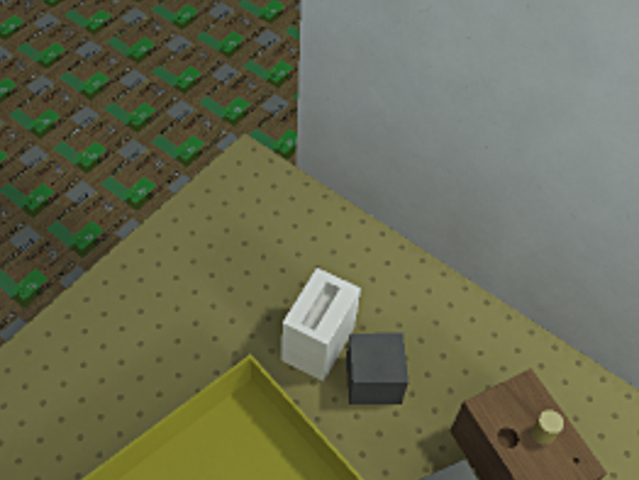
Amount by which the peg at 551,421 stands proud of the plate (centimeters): 3
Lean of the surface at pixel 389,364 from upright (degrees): 90
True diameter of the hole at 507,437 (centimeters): 2
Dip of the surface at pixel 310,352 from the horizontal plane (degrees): 89
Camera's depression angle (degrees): 56
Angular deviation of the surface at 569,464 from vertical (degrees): 89
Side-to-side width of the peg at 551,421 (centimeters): 2
